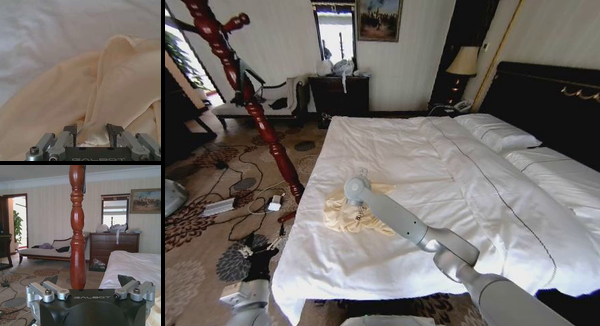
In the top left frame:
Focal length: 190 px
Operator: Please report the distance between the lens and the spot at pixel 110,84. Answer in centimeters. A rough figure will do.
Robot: 27 cm.
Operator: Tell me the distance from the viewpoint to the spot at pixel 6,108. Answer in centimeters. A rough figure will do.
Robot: 31 cm.
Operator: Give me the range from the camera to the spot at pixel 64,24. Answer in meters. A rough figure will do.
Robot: 0.49 m.
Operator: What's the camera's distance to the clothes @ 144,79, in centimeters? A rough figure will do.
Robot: 28 cm.
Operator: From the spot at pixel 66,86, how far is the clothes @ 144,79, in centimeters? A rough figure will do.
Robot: 13 cm.
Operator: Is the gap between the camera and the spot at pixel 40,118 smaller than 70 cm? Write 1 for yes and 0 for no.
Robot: 1
